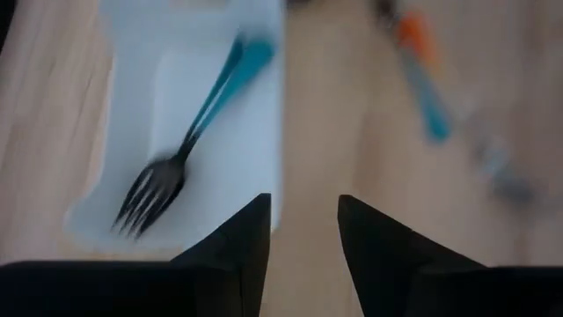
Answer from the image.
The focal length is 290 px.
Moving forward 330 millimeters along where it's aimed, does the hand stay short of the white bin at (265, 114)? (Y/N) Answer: N
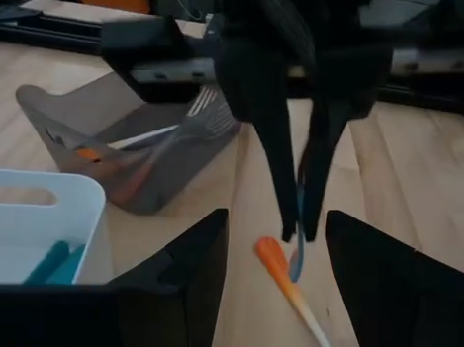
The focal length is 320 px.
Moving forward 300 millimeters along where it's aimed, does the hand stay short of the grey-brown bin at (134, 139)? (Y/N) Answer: N
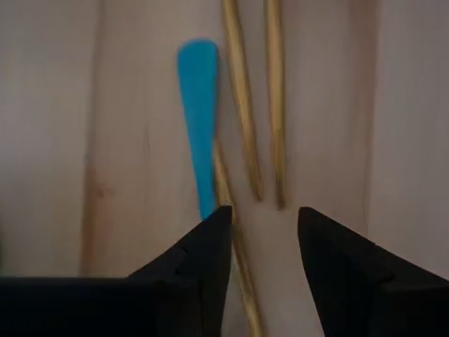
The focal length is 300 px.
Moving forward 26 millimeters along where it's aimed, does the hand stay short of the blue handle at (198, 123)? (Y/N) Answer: Y
